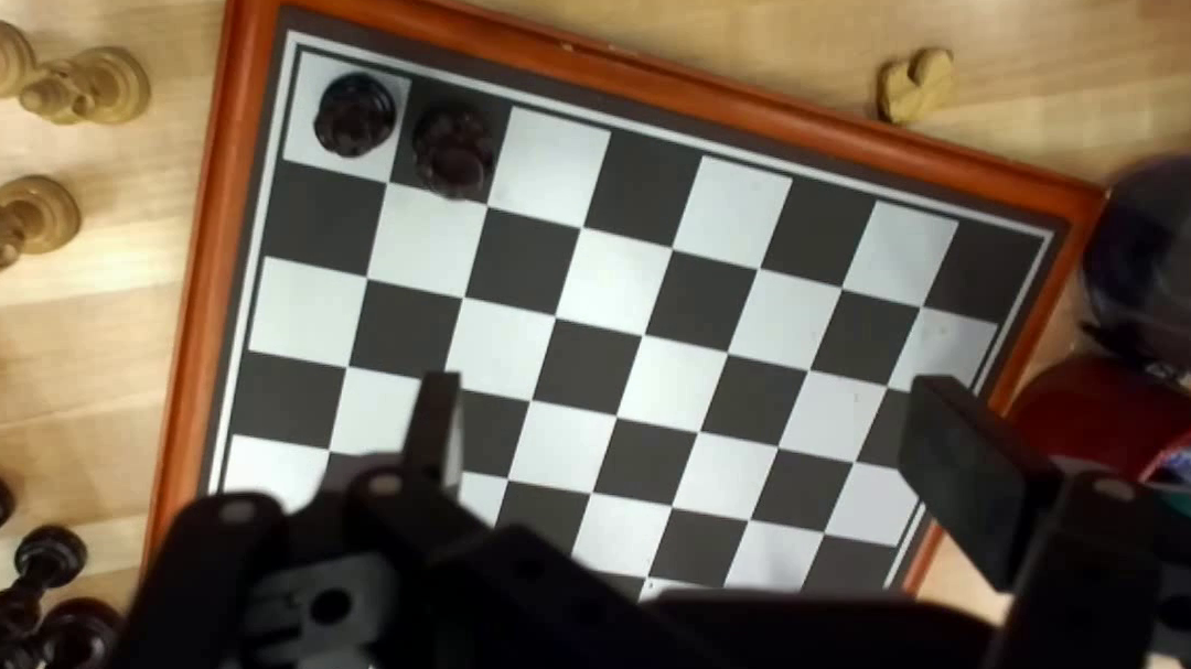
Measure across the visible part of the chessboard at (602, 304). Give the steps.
Physical size ~ 37.2 cm
Edge pixels: (195, 244), (1023, 367)
Size in the image = sqrt((1023 - 195)**2 + (367 - 244)**2) = 837 px
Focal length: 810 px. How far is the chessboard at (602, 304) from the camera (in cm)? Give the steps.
Distance from the camera = focal length * physical size / size in the image = 810 * 37.2 / 837 = 36.0 cm
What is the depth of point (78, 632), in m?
0.365
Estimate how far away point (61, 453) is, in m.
0.349
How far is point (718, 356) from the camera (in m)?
0.358
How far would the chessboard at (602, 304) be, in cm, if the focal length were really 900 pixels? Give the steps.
Distance from the camera = focal length * physical size / size in the image = 900 * 37.2 / 837 = 40.0 cm
